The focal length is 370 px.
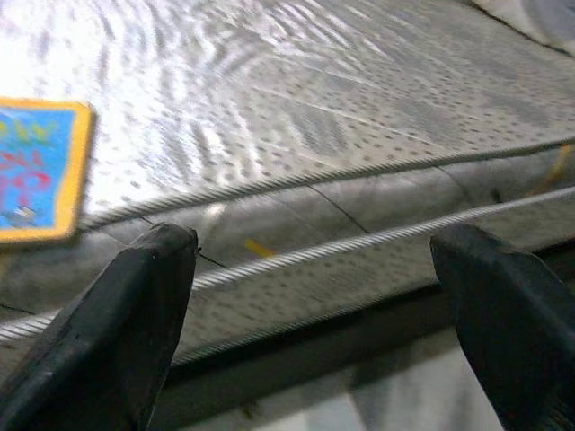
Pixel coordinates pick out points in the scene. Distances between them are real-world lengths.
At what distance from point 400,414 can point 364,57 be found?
575 mm

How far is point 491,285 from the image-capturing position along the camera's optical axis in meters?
0.074

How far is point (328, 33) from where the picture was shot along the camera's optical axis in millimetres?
613

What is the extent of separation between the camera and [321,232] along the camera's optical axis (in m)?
0.338

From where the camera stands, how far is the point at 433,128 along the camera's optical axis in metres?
0.425

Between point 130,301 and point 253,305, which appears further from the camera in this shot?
point 253,305

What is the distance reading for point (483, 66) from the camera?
0.591m

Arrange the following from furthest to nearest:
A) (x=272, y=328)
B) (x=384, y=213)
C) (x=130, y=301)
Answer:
(x=272, y=328)
(x=384, y=213)
(x=130, y=301)

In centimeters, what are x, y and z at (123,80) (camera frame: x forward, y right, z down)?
(42.7, -19.6, -15.4)

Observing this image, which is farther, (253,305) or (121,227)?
(253,305)

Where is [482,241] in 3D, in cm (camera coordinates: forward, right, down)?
(8.3, 4.4, 0.7)

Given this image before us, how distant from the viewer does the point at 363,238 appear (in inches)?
14.20

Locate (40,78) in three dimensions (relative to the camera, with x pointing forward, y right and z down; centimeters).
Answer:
(41.3, -28.3, -15.1)

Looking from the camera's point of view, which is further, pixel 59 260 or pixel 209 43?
pixel 209 43

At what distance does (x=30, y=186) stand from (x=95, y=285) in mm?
272

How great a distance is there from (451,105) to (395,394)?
18.60 inches

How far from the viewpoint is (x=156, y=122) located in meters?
0.371

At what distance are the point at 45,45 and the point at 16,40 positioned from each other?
0.120 ft

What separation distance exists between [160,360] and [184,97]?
381mm

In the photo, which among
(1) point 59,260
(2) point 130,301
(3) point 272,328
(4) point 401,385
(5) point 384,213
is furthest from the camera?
(4) point 401,385

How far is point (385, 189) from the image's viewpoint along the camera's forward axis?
35.2 cm

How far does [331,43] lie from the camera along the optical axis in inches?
22.97

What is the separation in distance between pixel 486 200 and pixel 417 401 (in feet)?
1.279
